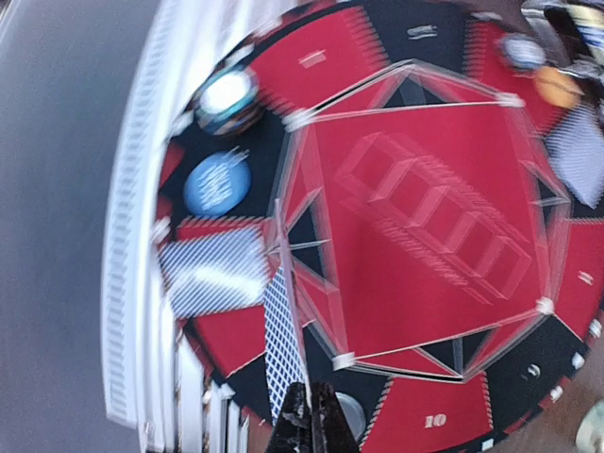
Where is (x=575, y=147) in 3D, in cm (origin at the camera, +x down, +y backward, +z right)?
(-7.8, -24.3, 27.7)

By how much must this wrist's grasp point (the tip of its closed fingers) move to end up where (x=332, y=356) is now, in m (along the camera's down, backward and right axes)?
(0.055, -0.157, 0.020)

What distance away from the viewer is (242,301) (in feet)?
0.827

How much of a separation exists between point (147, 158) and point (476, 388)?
37.0 cm

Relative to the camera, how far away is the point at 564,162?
0.244 meters

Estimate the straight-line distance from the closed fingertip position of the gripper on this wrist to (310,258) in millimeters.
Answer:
165

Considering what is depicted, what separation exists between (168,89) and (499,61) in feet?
1.086

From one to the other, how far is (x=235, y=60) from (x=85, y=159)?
0.180 meters

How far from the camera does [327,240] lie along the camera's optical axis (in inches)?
10.03

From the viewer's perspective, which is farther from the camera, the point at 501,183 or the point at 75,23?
the point at 75,23

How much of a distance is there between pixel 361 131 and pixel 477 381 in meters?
0.249

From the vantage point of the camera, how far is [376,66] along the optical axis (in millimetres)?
262

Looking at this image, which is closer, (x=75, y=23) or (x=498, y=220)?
(x=498, y=220)

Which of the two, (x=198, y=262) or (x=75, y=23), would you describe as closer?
(x=198, y=262)

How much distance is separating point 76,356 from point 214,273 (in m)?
0.191

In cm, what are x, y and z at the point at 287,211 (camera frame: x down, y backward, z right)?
(-0.9, -25.7, -1.5)

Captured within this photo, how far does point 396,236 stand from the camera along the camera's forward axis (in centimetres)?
25.3

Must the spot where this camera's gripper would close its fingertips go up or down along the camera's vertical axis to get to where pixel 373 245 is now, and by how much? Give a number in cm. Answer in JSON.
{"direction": "up", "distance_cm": 3.7}

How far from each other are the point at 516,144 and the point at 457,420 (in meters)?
0.267

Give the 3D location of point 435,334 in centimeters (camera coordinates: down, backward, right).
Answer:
(9.4, -24.6, 10.9)

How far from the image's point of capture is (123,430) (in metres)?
0.250

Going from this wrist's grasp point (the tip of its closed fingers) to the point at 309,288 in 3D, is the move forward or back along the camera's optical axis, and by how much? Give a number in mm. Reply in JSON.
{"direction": "forward", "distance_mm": 161}

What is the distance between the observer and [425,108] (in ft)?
0.846

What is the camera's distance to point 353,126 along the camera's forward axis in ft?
0.850

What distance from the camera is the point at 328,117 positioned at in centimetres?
26.0
